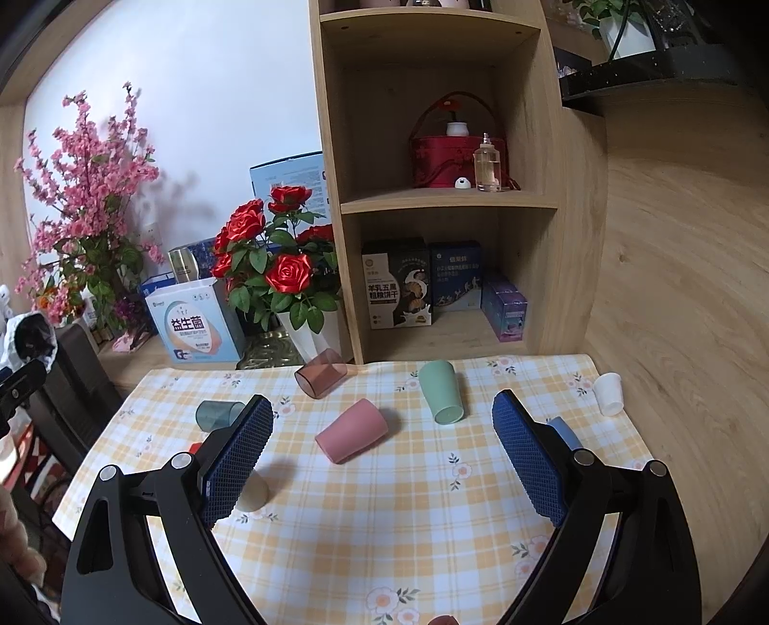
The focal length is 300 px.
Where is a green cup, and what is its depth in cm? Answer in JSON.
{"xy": [439, 382], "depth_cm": 50.6}
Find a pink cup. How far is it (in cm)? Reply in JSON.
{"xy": [361, 424], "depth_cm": 44.2}
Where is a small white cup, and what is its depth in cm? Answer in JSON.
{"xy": [607, 389], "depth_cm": 42.9}
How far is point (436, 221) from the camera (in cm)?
82.8
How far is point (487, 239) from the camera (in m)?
0.838
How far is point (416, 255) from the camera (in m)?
0.738
